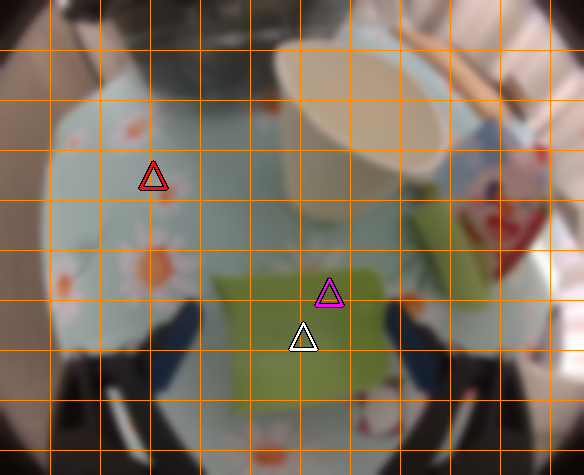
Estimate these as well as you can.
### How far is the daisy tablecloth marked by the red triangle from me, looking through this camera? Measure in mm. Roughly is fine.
144 mm

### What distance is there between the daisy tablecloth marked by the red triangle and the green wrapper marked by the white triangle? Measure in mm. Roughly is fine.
153 mm

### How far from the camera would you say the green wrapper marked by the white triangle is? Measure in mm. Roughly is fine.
112 mm

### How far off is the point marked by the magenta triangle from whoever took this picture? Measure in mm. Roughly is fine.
106 mm

